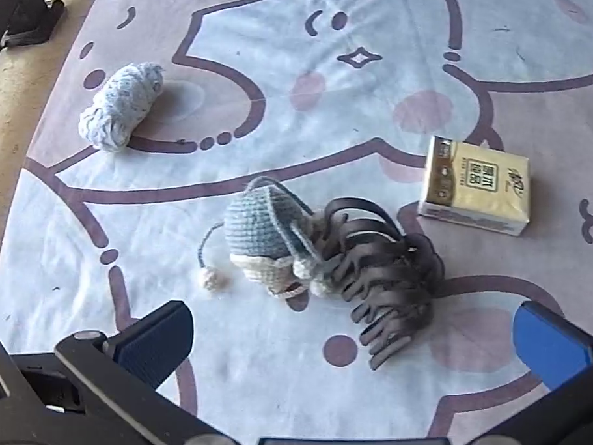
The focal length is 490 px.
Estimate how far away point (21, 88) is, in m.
0.48
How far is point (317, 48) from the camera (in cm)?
41.7
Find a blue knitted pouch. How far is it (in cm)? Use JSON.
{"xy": [257, 226], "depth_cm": 27.9}
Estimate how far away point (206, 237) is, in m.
0.31
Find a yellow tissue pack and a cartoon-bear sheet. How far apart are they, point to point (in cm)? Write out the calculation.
Yellow tissue pack: at (475, 192), depth ≈ 31.7 cm
Cartoon-bear sheet: at (368, 30), depth ≈ 42.8 cm
Gap in the image plane ≈ 16.3 cm
Depth gap = 42.8 - 31.7 = 11.1 cm
Straight-line distance = sqrt(gap in the image plane^2 + depth gap^2) = sqrt(16.3^2 + 11.1^2) = 19.7 cm
